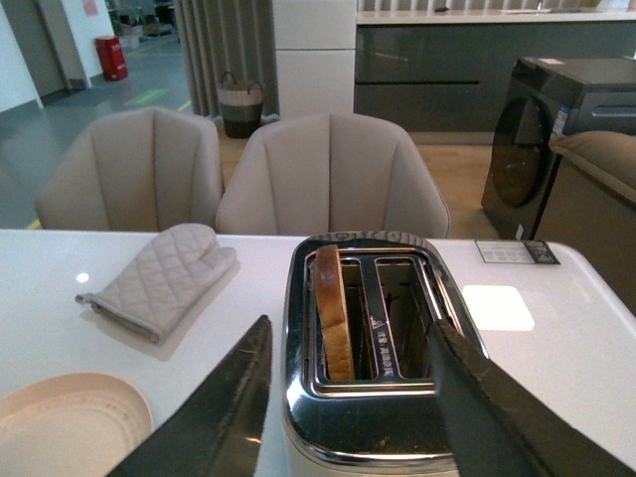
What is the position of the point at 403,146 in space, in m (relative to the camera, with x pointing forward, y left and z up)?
(0.891, -0.194, 0.217)

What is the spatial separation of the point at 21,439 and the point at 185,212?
626 mm

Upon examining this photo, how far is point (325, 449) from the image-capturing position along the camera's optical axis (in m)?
0.23

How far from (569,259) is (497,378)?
0.78 metres

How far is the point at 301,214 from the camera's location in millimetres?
947

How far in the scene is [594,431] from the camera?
0.45 meters

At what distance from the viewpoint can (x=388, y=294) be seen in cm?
42.8

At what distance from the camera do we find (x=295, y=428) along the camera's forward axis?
248 mm

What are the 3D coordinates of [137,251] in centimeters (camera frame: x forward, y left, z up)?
(75.7, 34.7, -1.7)

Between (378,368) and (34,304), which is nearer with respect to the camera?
(378,368)

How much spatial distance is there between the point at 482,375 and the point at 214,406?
0.05 meters

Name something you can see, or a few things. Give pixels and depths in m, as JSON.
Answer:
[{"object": "bread", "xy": [332, 314], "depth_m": 0.296}, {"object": "small label card", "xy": [515, 251], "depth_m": 0.741}]

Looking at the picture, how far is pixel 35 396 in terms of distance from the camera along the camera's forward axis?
45.9 cm

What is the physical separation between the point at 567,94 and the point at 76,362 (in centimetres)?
184.6

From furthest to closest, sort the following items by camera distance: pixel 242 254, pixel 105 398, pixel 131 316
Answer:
pixel 242 254 > pixel 131 316 > pixel 105 398

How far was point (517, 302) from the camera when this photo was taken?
24.81 inches

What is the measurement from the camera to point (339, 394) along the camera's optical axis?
0.873 feet

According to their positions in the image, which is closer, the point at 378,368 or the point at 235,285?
the point at 378,368
